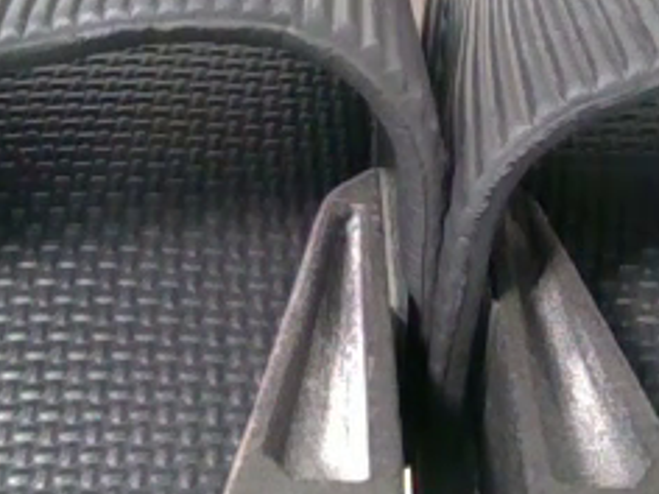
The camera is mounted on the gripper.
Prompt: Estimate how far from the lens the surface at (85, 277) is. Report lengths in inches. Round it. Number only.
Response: 5

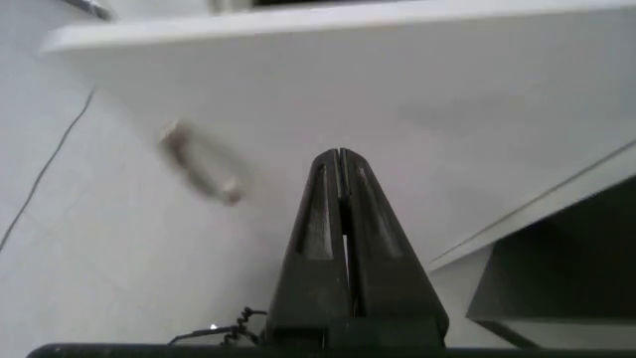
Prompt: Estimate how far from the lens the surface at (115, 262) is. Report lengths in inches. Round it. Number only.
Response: 38

